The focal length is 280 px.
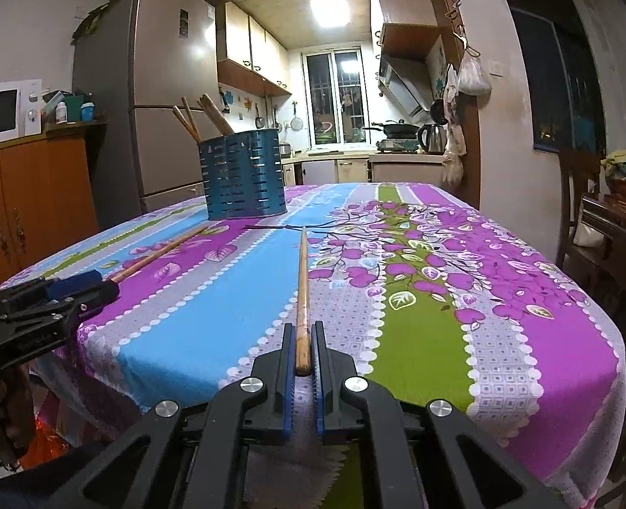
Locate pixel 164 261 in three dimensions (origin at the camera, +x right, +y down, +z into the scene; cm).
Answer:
(-16.1, 0.7, 26.9)

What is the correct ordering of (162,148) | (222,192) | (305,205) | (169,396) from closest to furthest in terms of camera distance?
(169,396), (222,192), (305,205), (162,148)

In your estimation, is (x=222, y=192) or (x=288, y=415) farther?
(x=222, y=192)

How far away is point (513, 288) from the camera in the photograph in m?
0.15

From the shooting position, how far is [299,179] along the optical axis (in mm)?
3059

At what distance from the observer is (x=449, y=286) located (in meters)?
0.17

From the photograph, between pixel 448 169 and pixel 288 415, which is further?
pixel 448 169

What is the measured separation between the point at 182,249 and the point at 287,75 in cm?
343.4

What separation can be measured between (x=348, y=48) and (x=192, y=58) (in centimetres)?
276.1

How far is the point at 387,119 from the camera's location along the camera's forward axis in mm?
3059

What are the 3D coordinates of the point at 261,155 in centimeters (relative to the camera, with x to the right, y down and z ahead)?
(-7.8, -15.3, 40.3)

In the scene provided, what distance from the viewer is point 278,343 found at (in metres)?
0.13

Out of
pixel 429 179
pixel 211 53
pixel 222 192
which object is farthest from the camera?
pixel 429 179

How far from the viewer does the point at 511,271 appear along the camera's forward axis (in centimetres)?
17.7

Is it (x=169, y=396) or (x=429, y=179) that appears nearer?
(x=169, y=396)

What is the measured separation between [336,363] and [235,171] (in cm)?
39.0

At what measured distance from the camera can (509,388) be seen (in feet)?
0.27

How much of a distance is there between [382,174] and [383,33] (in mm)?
1007

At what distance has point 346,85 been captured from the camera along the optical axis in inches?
122.50

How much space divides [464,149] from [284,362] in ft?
4.86

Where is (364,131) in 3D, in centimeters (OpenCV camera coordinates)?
(68.6, -159.2, 331.3)

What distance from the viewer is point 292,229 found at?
1.102 ft

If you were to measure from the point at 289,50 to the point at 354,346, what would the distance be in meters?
3.93
